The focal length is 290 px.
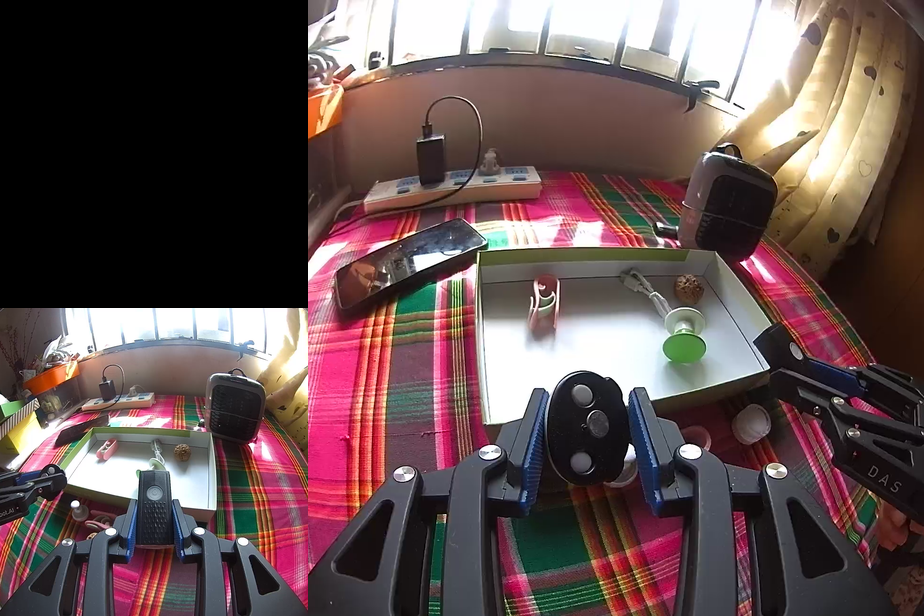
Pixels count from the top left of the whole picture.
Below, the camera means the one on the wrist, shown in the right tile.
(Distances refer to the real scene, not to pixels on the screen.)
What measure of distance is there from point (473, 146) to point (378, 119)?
0.668ft

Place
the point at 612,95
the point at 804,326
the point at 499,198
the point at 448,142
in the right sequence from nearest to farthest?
the point at 804,326 < the point at 499,198 < the point at 448,142 < the point at 612,95

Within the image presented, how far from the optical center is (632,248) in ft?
0.87

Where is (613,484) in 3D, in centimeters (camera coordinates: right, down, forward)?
(0.0, 9.7, 14.0)

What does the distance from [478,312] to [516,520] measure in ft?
0.44

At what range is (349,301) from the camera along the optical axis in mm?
172

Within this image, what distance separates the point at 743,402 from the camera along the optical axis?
0.713 ft

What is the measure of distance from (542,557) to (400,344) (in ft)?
0.58

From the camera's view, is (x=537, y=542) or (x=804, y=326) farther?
(x=804, y=326)

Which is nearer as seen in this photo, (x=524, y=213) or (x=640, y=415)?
(x=640, y=415)

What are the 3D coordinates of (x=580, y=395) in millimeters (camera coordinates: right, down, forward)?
(-14, 33, 107)

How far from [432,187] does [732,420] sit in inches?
16.82

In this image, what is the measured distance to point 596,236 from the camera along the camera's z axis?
1.097 feet

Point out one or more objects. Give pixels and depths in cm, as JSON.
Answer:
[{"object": "charger", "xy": [432, 160], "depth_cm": 29.3}, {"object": "green-and-white spool", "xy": [684, 334], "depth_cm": 20.8}, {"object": "white open box", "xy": [739, 294], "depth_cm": 27.5}, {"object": "phone", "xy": [408, 263], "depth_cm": 21.9}, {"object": "brown walnut", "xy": [689, 288], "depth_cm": 26.9}, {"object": "pink clip", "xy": [544, 304], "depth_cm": 22.3}]

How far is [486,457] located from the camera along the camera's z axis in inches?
2.74

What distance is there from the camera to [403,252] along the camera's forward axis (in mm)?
228

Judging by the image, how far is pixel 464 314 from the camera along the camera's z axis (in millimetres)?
210

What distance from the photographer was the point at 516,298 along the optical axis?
9.16 inches
